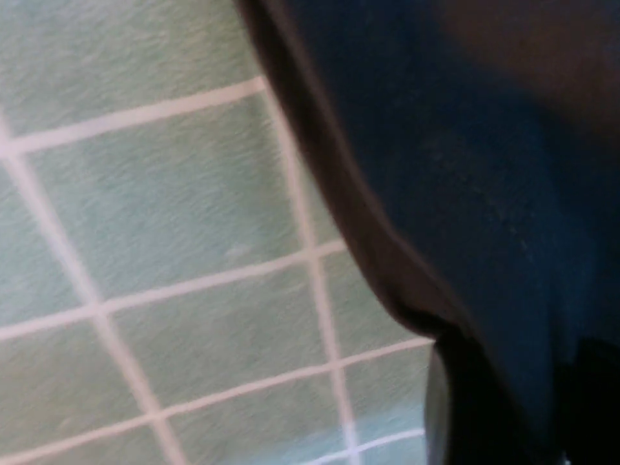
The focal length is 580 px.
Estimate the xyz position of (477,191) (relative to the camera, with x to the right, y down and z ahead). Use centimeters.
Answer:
(3.2, -0.8, 11.2)

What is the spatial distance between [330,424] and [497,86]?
4.00 inches

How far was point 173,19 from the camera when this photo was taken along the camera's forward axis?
92 mm

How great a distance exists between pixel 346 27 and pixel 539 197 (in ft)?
0.17

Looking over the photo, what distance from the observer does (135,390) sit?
0.14 m

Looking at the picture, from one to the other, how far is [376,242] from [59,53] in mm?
67

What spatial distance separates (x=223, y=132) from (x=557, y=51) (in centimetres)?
6.1

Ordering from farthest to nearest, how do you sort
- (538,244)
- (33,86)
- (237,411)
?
1. (237,411)
2. (538,244)
3. (33,86)

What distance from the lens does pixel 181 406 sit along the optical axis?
143 millimetres

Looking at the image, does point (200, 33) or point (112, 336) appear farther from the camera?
point (112, 336)

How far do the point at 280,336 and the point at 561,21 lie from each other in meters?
0.09

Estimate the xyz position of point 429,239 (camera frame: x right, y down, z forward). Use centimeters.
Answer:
(2.3, 0.1, 11.1)

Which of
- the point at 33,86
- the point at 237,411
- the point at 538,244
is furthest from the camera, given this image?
the point at 237,411

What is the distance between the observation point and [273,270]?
4.99 inches

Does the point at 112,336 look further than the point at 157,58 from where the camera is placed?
Yes

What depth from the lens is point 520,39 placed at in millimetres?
103

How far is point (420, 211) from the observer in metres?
0.11

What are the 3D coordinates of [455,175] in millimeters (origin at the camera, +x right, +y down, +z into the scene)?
(27, -11, 111)

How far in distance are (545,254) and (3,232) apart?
103 mm

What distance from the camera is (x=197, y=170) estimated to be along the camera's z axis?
0.357 feet

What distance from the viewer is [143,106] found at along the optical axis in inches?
3.88

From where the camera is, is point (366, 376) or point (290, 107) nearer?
point (290, 107)

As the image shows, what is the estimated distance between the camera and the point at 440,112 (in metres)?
0.11
